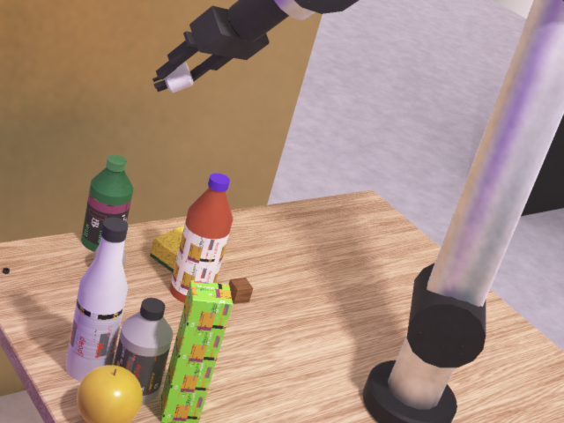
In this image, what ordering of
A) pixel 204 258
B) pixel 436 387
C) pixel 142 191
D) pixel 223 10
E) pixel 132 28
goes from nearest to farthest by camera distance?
1. pixel 223 10
2. pixel 436 387
3. pixel 204 258
4. pixel 132 28
5. pixel 142 191

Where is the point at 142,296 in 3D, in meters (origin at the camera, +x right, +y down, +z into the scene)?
(-0.211, 0.128, 1.350)

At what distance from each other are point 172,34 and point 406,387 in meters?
0.856

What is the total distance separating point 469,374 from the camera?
1395 millimetres

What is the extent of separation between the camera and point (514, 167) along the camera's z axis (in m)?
1.048

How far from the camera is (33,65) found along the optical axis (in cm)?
159.3

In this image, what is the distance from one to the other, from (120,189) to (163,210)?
606 millimetres

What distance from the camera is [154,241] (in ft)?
4.677

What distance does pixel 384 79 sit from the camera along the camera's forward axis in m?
4.350

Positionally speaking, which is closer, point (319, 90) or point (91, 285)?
point (91, 285)

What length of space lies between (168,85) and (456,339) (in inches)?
19.22

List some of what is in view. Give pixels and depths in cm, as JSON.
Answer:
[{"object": "bottle", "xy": [107, 200], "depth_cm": 136.6}]

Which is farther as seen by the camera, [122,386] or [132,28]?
[132,28]

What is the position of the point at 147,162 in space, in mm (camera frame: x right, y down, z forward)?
(-281, -102, 1871)

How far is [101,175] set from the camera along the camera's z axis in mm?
1370

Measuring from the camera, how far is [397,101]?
13.609 ft

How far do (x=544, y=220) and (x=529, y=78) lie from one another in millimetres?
2592

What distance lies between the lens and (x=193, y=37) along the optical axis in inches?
40.97
